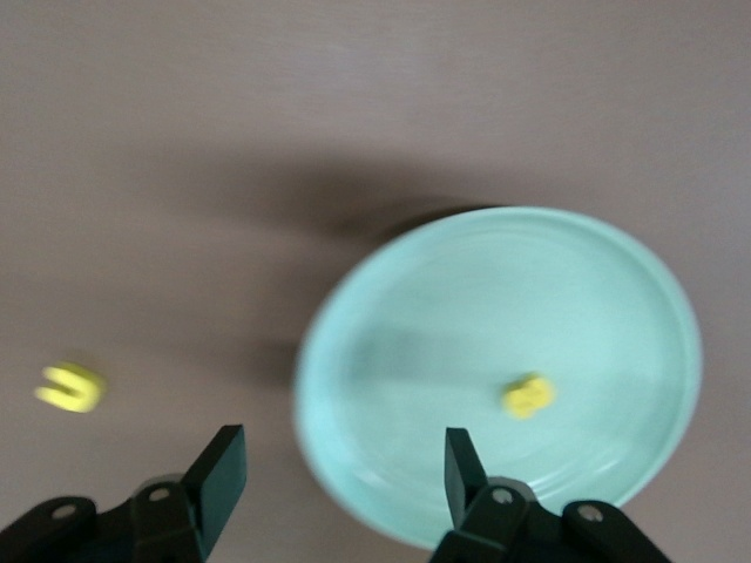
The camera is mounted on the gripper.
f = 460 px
Question: Which way is the green plate at [493, 318] from the hand, and how far along each of the hand's axes? (Unit: metres) Answer in a sentence.
Answer: The three-part move needed to put the fingertips on the green plate at [493, 318] is 0.072 m right, 0.033 m up and 0.077 m forward.

